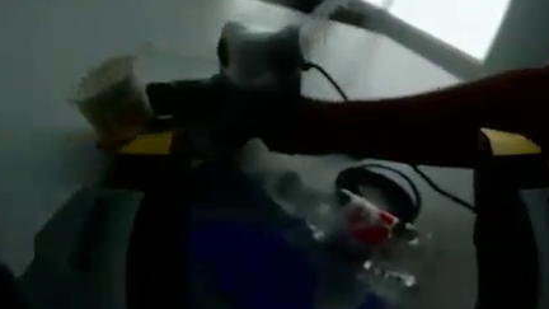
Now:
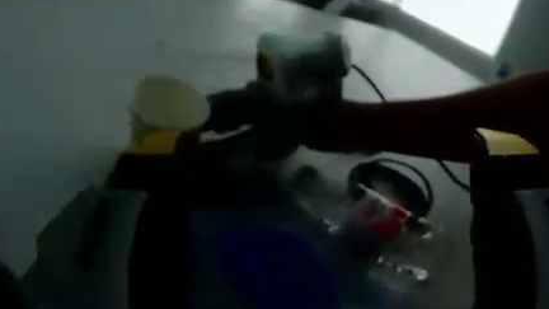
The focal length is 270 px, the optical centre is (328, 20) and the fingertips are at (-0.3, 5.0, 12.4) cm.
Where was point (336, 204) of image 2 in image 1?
[321, 209]
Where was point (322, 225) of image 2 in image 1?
[306, 231]
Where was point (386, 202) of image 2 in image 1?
[373, 208]
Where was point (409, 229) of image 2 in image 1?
[396, 235]
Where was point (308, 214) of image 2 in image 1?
[292, 219]
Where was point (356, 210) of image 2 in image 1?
[341, 216]
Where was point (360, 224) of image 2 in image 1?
[345, 230]
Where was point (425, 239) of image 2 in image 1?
[412, 245]
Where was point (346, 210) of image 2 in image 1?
[332, 215]
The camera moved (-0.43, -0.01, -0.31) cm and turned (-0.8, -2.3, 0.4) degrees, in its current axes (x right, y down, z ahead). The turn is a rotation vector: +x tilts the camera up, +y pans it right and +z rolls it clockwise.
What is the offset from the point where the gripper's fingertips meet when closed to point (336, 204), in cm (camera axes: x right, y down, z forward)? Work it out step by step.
Same point in image 1: (321, 209)
Lens distortion: too large to triangulate
Depth by eye ≈ 24.2 cm
Right of the camera ≈ 0.8 cm
Down from the camera ≈ 19.7 cm
From the fingertips = (right, down, depth) − fingertips = (0.8, 19.7, 24.2) − (-0.3, 5.0, 12.4) = (1.1, 14.7, 11.8) cm
Would the fingertips close on that exact spot? no
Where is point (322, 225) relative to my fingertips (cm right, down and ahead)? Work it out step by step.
Same point in image 1: (306, 231)
Lens distortion: too large to triangulate
Depth by eye ≈ 20.2 cm
Right of the camera ≈ -0.6 cm
Down from the camera ≈ 19.5 cm
From the fingertips = (right, down, depth) − fingertips = (-0.6, 19.5, 20.2) − (-0.3, 5.0, 12.4) = (-0.3, 14.5, 7.8) cm
Would the fingertips close on that exact spot? no
